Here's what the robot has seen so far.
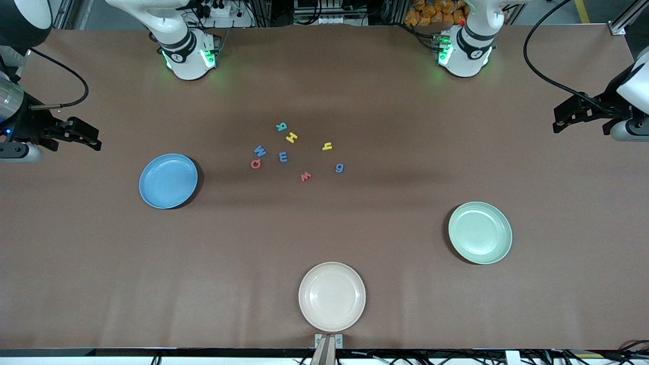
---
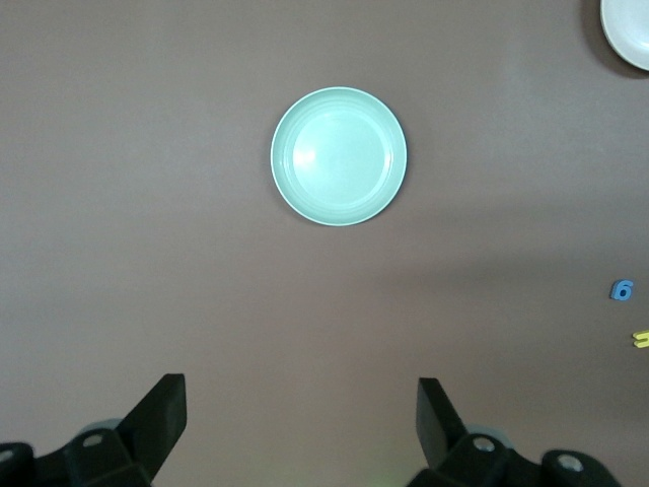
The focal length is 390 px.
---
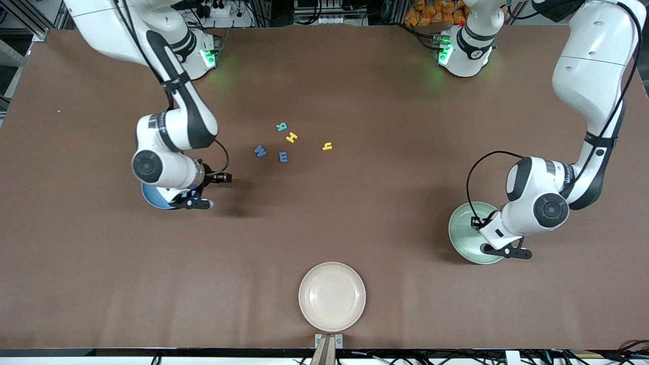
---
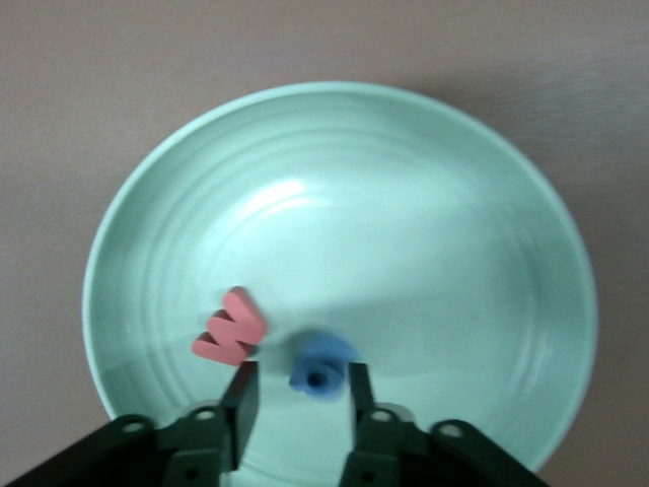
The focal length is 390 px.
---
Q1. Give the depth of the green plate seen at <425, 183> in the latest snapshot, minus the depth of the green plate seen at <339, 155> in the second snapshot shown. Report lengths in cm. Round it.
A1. -44 cm

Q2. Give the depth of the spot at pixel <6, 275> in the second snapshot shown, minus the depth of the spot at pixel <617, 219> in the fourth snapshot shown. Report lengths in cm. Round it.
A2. 48 cm

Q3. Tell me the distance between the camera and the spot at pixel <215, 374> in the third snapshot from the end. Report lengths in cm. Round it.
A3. roughly 67 cm

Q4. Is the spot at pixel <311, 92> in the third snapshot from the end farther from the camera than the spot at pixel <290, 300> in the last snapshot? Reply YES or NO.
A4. YES

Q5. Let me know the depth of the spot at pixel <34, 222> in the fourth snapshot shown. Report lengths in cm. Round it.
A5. roughly 18 cm

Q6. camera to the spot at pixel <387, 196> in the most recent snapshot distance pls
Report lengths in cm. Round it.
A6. roughly 16 cm

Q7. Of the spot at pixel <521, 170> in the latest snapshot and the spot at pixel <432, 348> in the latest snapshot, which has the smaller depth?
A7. the spot at pixel <521, 170> in the latest snapshot

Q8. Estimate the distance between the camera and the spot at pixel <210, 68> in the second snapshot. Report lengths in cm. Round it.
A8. roughly 58 cm

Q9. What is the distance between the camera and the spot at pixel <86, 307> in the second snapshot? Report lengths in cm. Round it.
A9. roughly 65 cm

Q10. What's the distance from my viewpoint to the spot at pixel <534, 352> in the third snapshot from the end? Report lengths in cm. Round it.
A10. roughly 64 cm

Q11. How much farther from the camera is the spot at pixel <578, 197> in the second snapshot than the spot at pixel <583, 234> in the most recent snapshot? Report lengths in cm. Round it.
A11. 43 cm

